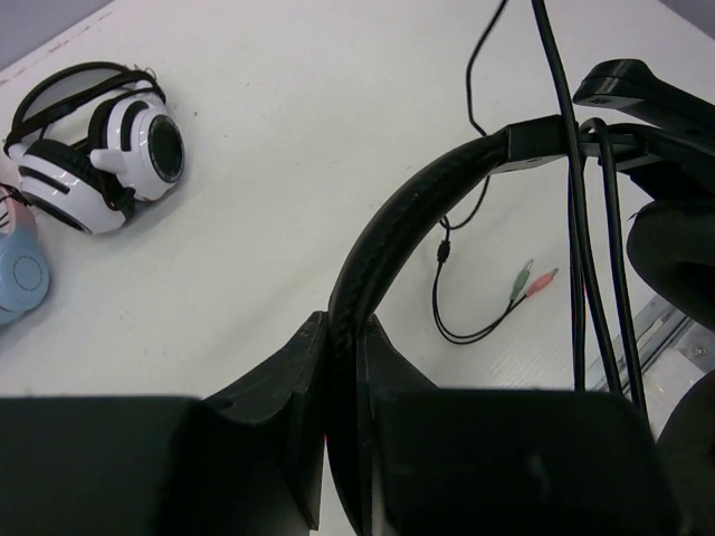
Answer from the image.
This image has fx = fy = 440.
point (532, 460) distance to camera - 1.2 in.
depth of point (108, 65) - 18.6 in.
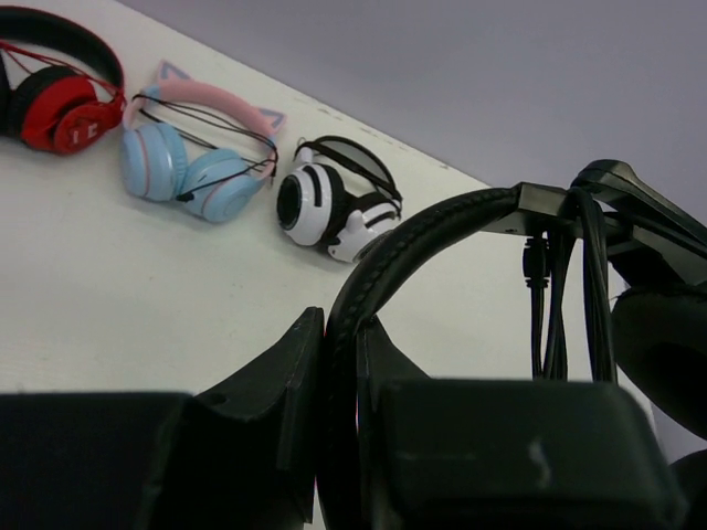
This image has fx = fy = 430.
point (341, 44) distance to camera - 23.6 in.
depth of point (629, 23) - 20.9 in.
